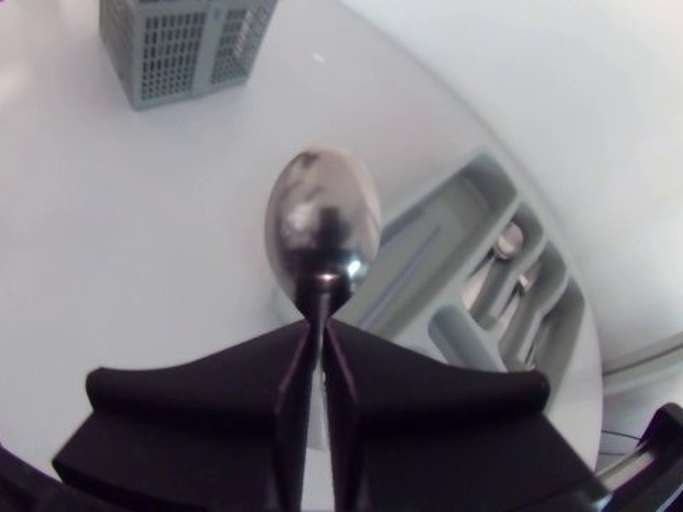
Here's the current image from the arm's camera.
Taking pixel (258, 161) as the reference, how far behind it is pixel (564, 295) in depth?
Answer: 9.6 cm
please estimate depth for pixel (386, 329)
Answer: 26.2 cm
how far away is the basket @ (187, 43) from the camera in this shot
Answer: 21.5 cm
What margin of depth does pixel (407, 29) have over the tray @ (493, 270)?
Answer: 18.2 cm
How far from the camera would you say pixel (430, 268) is?
Answer: 32.8 cm
